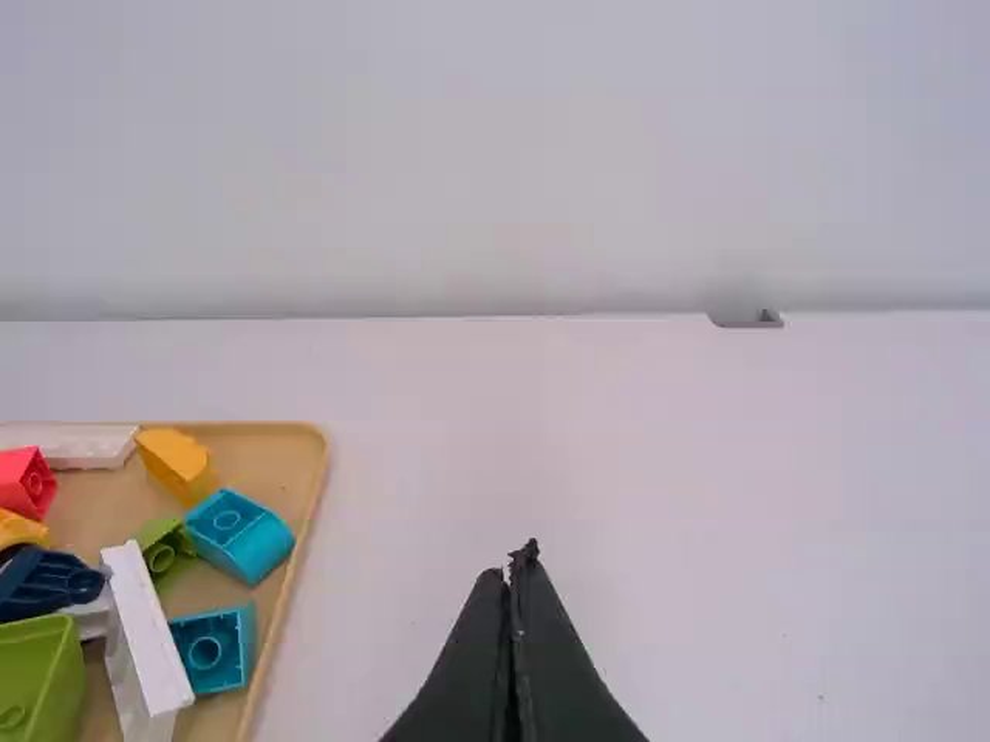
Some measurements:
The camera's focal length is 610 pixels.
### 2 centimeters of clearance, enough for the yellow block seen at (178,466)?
no

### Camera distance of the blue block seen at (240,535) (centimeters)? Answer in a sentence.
Along the camera's viewing axis, the blue block seen at (240,535) is 30.9 centimeters out.

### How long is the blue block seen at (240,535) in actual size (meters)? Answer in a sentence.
A ruler laid along the blue block seen at (240,535) would read about 0.059 meters.

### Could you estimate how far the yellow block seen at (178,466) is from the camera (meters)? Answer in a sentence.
The camera sees the yellow block seen at (178,466) at a depth of 0.339 meters.

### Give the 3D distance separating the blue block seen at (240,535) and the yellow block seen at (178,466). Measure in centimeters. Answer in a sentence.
In the real scene, the blue block seen at (240,535) and the yellow block seen at (178,466) are separated by 6.5 centimeters, point to point.

